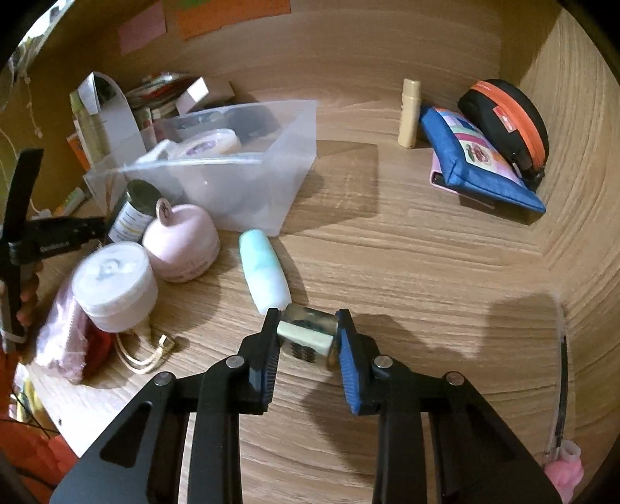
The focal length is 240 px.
Along the viewing direction, how far away is the worktop seen at [388, 271]? 6.4 inches
Where along the depth axis is the surface at [485, 247], counting from the camera? 6.7 inches
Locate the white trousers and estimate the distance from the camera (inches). Not found
